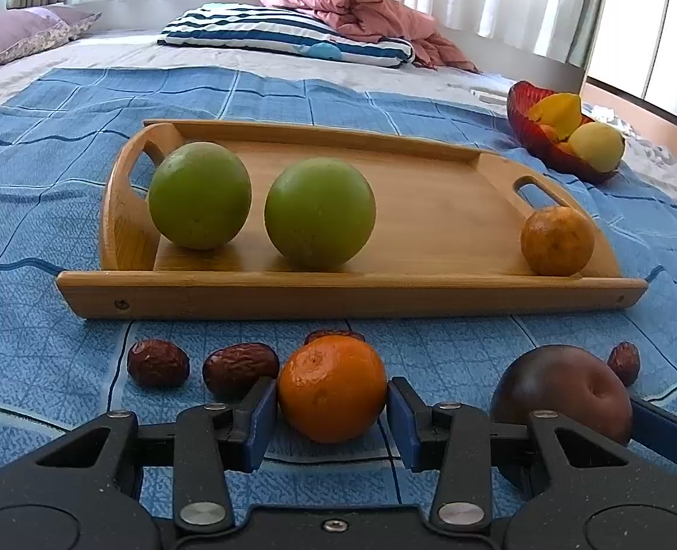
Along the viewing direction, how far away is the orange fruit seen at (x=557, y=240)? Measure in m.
Its depth is about 0.258 metres.

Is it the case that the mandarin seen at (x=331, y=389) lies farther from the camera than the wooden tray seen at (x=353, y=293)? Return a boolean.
False

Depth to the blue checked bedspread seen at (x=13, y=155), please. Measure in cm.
Approximately 32.2 centimetres.

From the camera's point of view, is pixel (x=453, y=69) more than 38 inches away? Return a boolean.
True

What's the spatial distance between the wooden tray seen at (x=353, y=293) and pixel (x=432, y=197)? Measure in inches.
It comes to 7.0 inches.

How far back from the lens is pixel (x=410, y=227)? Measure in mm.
Around 310 millimetres.

